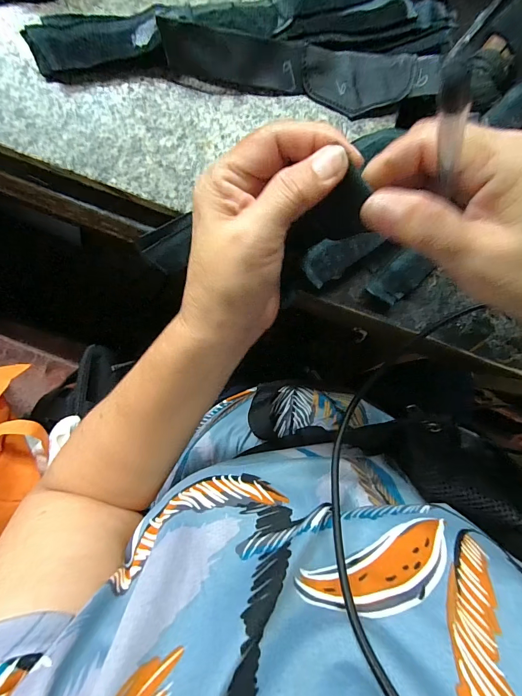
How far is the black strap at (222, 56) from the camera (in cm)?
26.0
